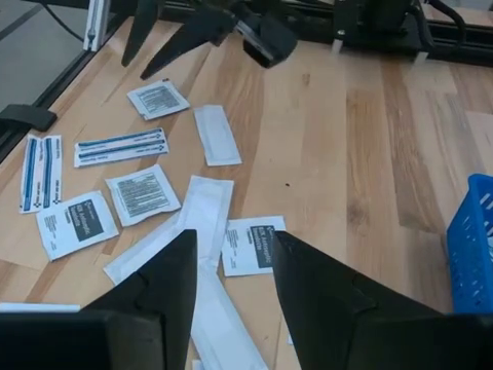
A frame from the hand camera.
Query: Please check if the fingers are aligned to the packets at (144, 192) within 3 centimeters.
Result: No.
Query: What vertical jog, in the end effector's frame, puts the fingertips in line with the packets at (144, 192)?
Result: 5.2 centimeters down.
